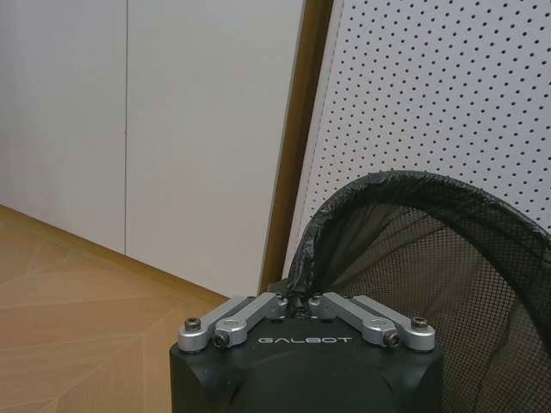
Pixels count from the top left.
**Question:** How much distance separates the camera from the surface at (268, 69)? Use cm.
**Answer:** 62.2 centimeters

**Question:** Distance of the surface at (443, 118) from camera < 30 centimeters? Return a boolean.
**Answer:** false

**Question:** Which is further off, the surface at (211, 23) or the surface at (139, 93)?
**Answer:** the surface at (139, 93)

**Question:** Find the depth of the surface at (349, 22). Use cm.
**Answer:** 52.4 centimeters

